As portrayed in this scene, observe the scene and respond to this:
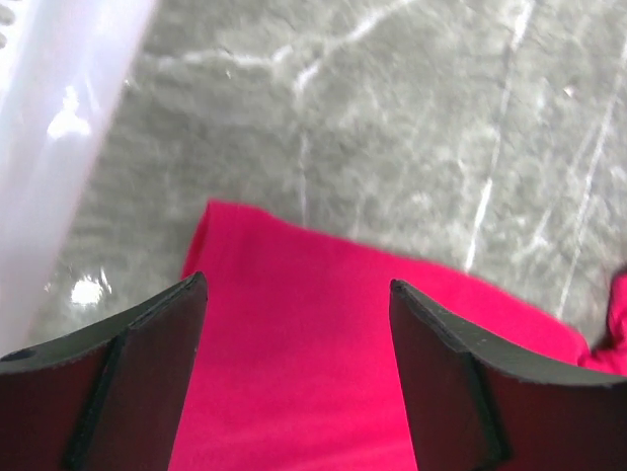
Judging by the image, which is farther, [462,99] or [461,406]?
[462,99]

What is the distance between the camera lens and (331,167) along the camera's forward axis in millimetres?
215

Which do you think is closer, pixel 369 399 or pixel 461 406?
pixel 461 406

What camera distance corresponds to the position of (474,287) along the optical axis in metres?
0.271

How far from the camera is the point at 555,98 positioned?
10.32 inches

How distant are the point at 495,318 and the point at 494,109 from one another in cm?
14.5

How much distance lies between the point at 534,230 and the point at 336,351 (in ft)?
0.553

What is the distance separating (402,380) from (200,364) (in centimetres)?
12.4

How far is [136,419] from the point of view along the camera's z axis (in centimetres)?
9.3

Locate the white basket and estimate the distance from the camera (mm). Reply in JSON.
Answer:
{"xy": [51, 136], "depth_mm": 166}

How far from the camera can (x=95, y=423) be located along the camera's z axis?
0.248 feet

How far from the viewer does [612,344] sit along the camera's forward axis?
1.113 ft

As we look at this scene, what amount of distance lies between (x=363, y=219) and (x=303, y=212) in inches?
1.46

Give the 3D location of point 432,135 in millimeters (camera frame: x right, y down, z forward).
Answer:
(70, -59, 233)

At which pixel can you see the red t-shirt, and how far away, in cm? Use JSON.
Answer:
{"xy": [324, 368], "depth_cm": 24.2}

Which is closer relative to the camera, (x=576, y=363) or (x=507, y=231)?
(x=507, y=231)

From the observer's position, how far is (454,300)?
0.267 m

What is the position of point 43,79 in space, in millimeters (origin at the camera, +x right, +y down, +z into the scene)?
(-110, -64, 160)

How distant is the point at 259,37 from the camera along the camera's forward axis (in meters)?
0.187
